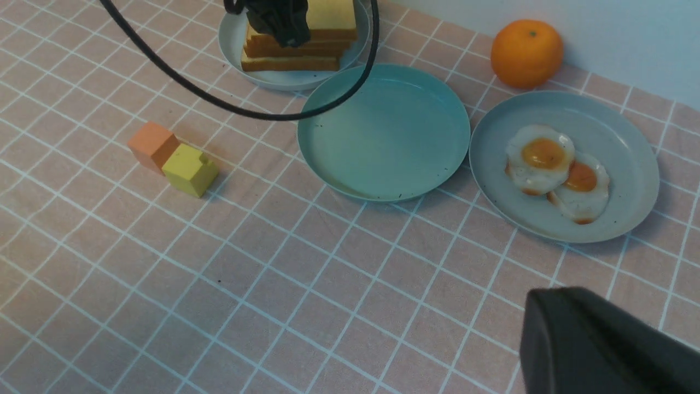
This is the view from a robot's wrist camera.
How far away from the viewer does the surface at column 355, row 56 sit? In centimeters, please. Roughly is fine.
59 centimeters
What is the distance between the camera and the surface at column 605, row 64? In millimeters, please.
575 millimeters
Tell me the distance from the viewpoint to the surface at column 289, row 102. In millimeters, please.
582 millimeters
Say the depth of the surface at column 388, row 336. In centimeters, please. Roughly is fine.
44 centimeters
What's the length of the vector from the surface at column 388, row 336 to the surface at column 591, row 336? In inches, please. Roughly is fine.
14 inches
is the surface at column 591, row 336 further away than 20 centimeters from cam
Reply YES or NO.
NO
